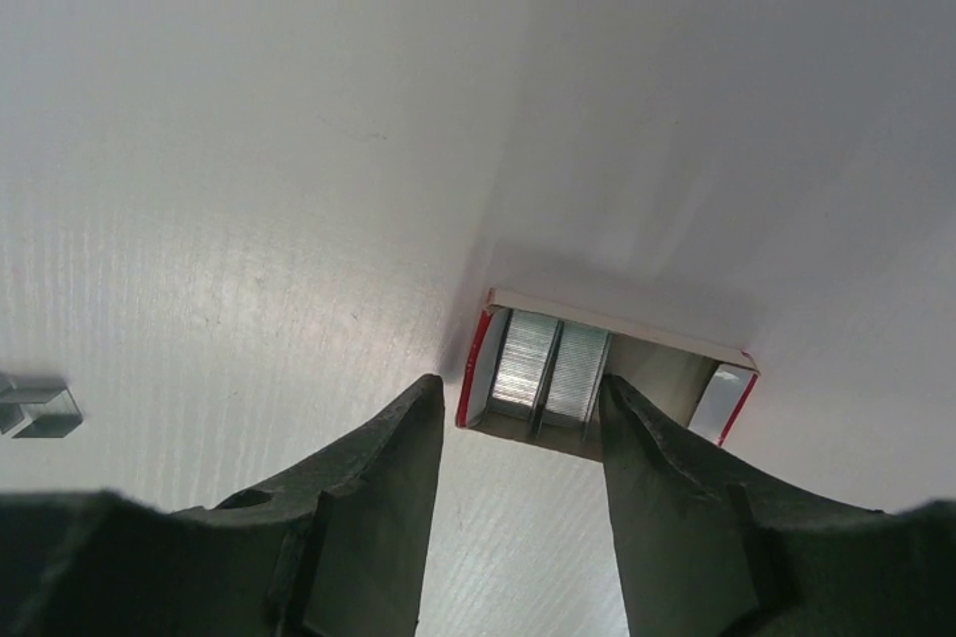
**please estimate depth for the open red-and-white tray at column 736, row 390
Reply in plain English.**
It's roughly 14.7 centimeters from the lens.

**The gripper must shift which way to line up with the open red-and-white tray, left or right? Reply in plain English.**
Going by the photo, right.

**Tell me the sideways offset of the staples relative to the end effector. Reply in plain English.**
Probably 14.9 centimeters left.

